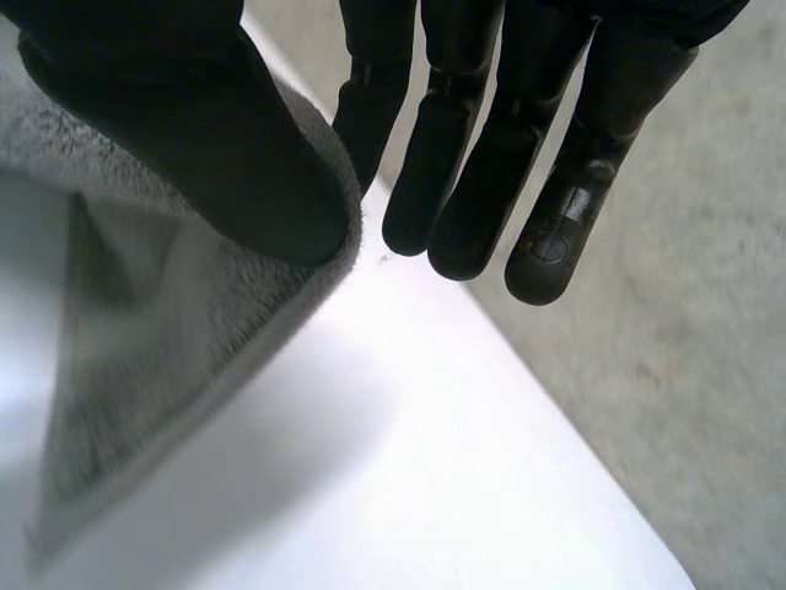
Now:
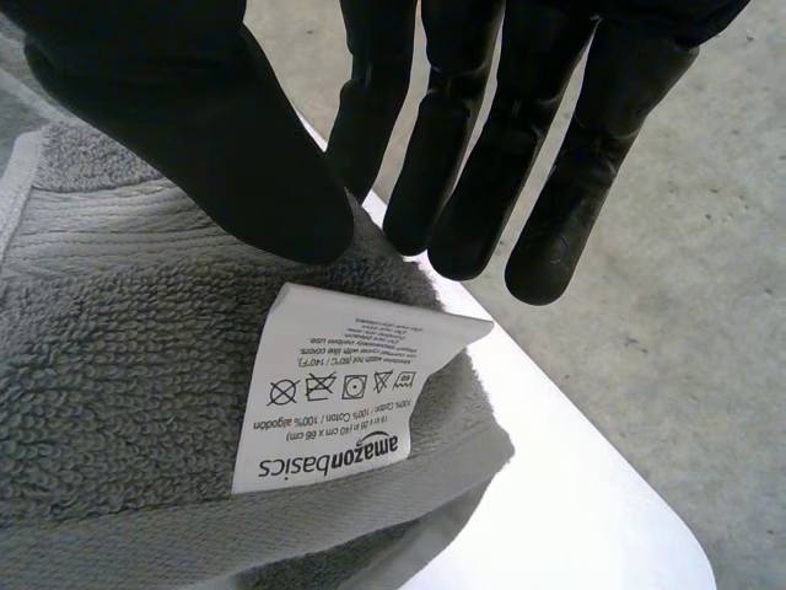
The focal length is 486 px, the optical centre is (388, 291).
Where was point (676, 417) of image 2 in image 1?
[683, 453]
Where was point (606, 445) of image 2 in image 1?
[606, 476]
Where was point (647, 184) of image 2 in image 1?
[679, 207]
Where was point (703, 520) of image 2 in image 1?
[700, 564]
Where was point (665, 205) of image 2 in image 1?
[695, 231]
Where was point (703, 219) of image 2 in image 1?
[735, 248]
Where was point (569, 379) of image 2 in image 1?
[573, 403]
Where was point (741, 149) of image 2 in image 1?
[783, 179]
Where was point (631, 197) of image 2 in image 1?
[661, 218]
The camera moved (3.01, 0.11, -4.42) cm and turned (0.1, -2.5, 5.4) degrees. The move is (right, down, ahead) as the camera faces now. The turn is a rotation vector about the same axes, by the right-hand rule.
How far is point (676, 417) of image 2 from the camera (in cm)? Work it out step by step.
Match in image 1: (683, 453)
Lens distortion: small
Without the rotation = (683, 453) rotated by (-0.1, 2.5, -5.4) degrees = (728, 428)
Disparity in x = 728 - 676 = 52 px
Pixels from centre = 728 - 388 = 340 px
Depth = (focal length * move right - pixels from centre * move ahead) / disparity = (486 * 3.01 - 340 * (-4.42)) / 52 = (1462.86 - (-1502.8)) / 52 = 2965.66 / 52 = 57.0 cm
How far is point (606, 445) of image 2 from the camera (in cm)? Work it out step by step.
Match in image 1: (606, 476)
Lens distortion: small
Without the rotation = (606, 476) rotated by (-0.1, 2.5, -5.4) degrees = (649, 458)
Disparity in x = 649 - 606 = 43 px
Pixels from centre = 649 - 388 = 261 px
Depth = (focal length * move right - pixels from centre * move ahead) / disparity = (486 * 3.01 - 261 * (-4.42)) / 43 = (1462.86 - (-1153.62)) / 43 = 2616.48 / 43 = 60.8 cm
